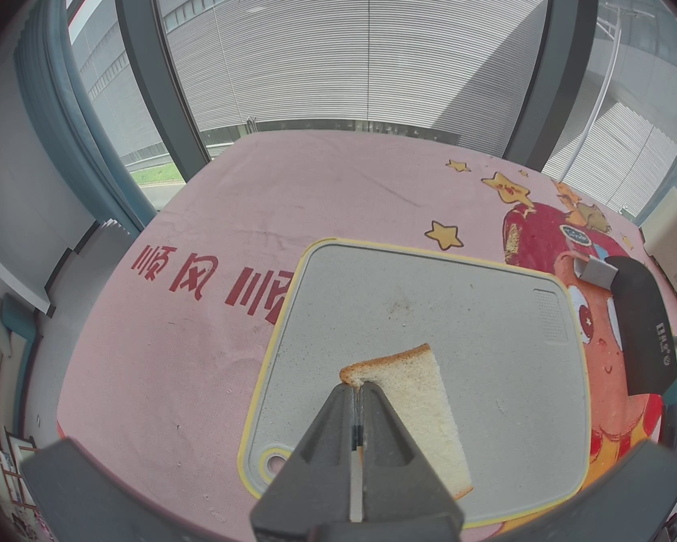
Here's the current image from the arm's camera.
Please determine how far apart the bread at <418, 406> and the spot at <505, 217> are.
23.5 centimeters
Going by depth from the camera, is the spot at <505, 217> the nearer one relative to the bread at <418, 406>? Answer yes or no.
no
Judging from the image, how far is the spot at <173, 204> from the spot at <311, 266>?
25.7 centimeters
Distance from the spot at <469, 459> to the spot at <276, 300>?
16.9 centimeters
